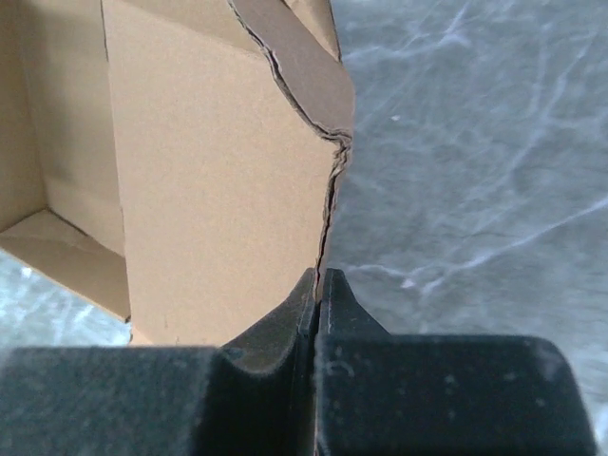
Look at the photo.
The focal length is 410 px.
From where the picture was taken, the surface at (598, 419) is about 257 millimetres away.
The surface at (379, 270) has a depth from the camera of 329 millimetres.
Weighing the surface at (405, 273) against the surface at (145, 425) for camera distance, the nearer is the surface at (145, 425).
The 3D distance between the surface at (523, 149) and the surface at (405, 273) comes to 128 millimetres.
By my estimate, the surface at (381, 102) is 336 millimetres from the camera.
Out of the surface at (17, 253) and the surface at (523, 149), closest to the camera is the surface at (523, 149).
The distance separating the surface at (379, 270) and the surface at (598, 419) is roughly 180 millimetres.
